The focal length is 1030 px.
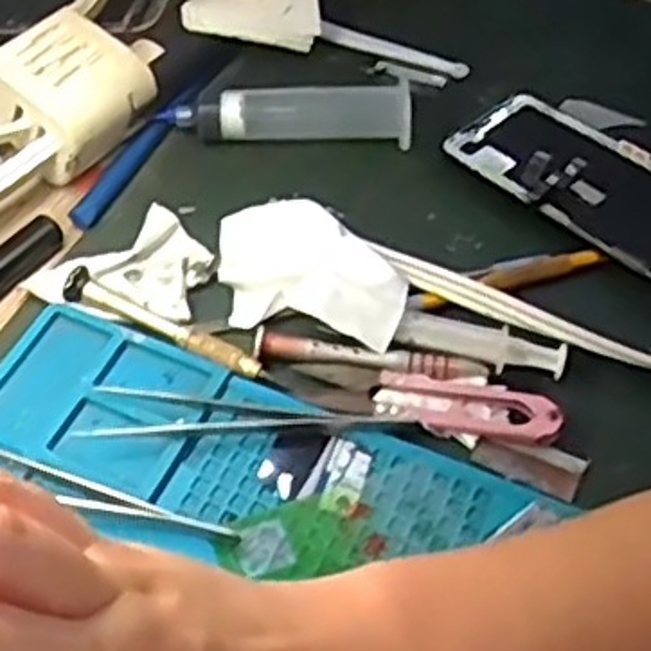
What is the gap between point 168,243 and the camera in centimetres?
46.8

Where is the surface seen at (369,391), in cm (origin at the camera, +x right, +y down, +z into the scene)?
(1.7, 2.6, 42.0)

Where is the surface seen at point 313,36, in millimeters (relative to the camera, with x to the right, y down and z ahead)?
(-6, -159, 557)

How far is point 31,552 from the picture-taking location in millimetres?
210

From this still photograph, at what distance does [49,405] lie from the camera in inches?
16.20

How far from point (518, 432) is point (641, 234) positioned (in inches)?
4.68

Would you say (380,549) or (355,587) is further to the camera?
(380,549)

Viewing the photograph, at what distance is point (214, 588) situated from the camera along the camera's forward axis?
0.26 m

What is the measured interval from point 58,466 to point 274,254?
5.19 inches

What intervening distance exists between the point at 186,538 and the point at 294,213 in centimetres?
16.5

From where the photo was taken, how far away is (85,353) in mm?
429

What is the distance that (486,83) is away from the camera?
1.806 ft

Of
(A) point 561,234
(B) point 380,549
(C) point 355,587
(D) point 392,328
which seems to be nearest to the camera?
(C) point 355,587

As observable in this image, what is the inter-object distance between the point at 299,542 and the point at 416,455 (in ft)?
0.18

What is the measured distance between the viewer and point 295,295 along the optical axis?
431 mm

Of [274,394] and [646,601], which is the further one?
[274,394]

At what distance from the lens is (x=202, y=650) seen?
23.6 cm

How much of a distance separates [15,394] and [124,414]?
48 millimetres

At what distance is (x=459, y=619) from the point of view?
28.4 centimetres

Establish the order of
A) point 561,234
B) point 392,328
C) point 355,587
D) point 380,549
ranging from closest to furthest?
point 355,587
point 380,549
point 392,328
point 561,234

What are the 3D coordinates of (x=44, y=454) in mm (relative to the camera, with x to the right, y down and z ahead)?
(-109, 50, 395)

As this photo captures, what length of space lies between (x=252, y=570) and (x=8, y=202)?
0.23 m

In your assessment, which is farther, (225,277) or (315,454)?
(225,277)
